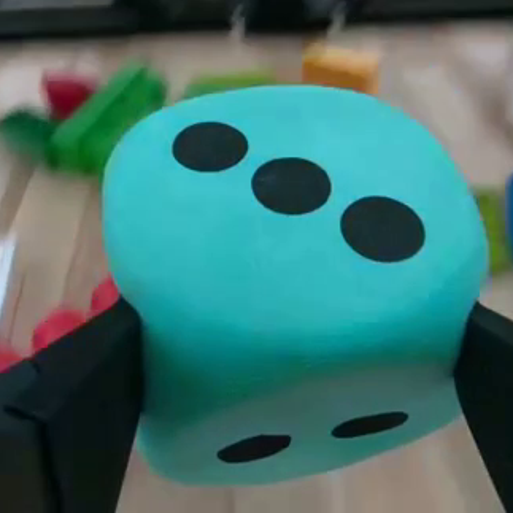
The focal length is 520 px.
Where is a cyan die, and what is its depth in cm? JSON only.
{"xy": [294, 227], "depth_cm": 9.5}
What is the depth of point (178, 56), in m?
0.53
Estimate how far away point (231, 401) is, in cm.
9.1
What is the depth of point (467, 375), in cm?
9.4
